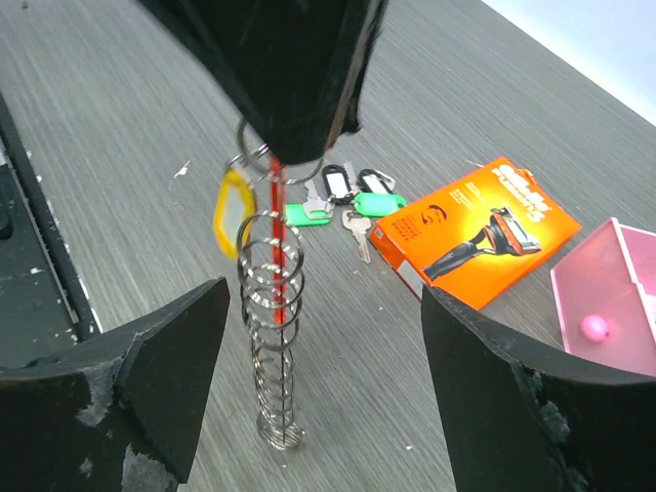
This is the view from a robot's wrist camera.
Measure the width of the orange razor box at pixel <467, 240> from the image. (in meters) About 0.098 meters.
